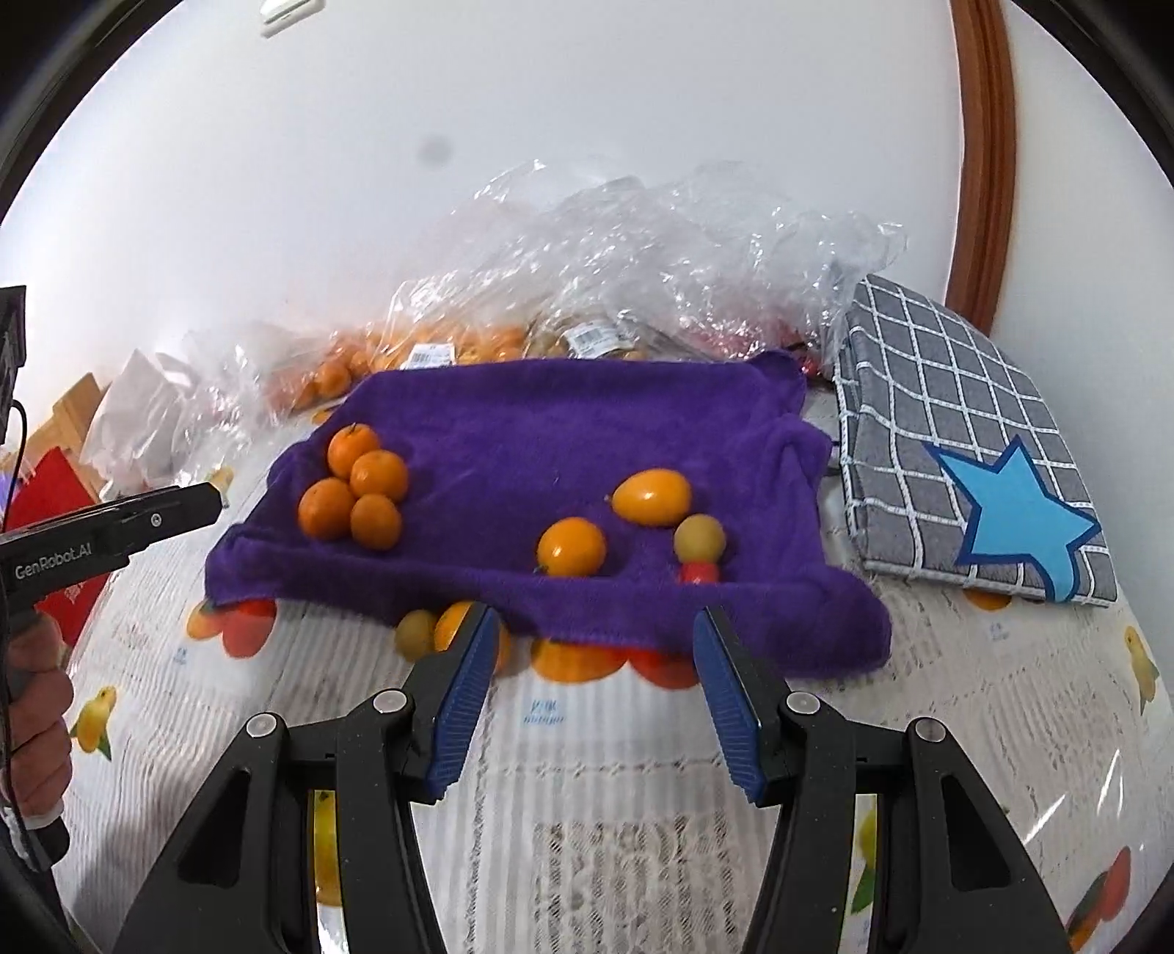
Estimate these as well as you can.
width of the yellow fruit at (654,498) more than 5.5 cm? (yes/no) No
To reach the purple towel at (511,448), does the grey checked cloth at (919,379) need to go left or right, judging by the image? Left
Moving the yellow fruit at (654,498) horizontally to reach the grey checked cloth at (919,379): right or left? Right
